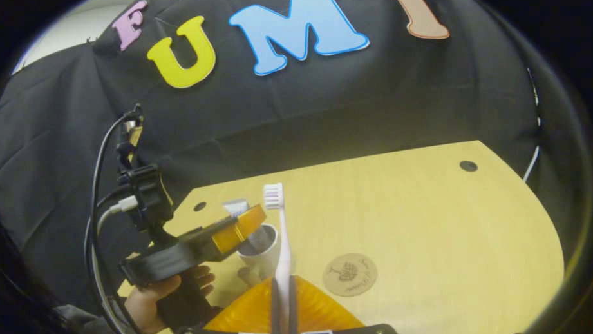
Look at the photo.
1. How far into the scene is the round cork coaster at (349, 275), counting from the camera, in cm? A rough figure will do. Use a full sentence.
The z-distance from the camera to the round cork coaster at (349, 275) is 30 cm.
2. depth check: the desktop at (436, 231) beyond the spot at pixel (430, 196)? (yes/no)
No
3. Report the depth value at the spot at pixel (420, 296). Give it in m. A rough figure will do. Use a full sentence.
The range from the camera to the spot at pixel (420, 296) is 0.21 m.
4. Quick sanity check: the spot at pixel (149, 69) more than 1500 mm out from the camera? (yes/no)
No
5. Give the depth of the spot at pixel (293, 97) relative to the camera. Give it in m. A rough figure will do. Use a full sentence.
Looking through the camera, the spot at pixel (293, 97) is about 0.60 m away.
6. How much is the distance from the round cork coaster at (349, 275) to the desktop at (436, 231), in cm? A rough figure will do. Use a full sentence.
From the round cork coaster at (349, 275) to the desktop at (436, 231) it is 20 cm.
